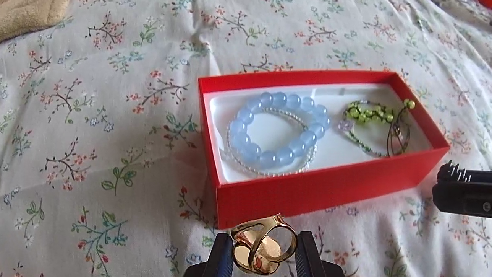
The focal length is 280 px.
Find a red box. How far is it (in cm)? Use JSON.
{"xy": [314, 190], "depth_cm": 17.5}
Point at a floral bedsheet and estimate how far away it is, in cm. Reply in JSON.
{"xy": [85, 202], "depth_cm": 17.8}
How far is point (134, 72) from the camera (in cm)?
25.7
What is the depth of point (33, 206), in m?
0.169
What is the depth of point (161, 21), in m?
0.302
